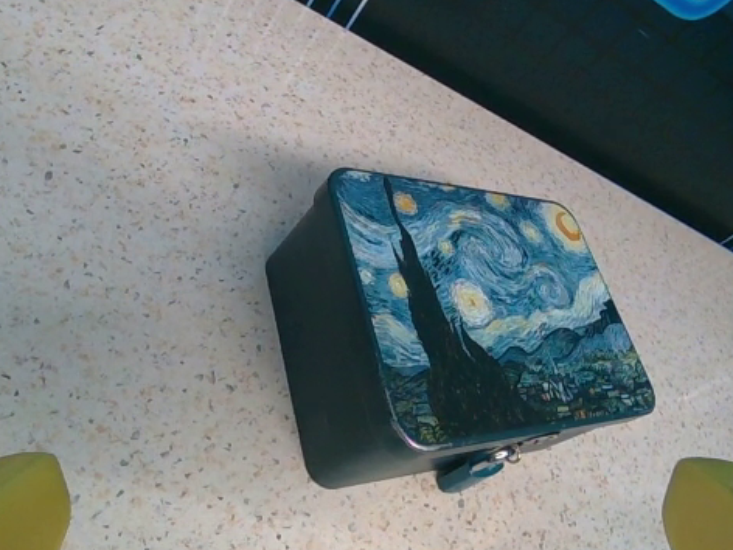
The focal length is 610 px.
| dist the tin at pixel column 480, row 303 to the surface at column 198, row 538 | 15.4 cm |
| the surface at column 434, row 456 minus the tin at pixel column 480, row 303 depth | -5.0 cm |
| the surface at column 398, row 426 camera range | 22.2 cm |
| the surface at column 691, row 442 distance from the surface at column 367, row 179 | 34.0 cm |
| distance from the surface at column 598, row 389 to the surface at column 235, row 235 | 19.9 cm |
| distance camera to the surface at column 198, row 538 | 23.5 cm |
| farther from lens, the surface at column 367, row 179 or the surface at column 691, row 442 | The surface at column 691, row 442 |
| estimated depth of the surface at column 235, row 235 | 31.9 cm |
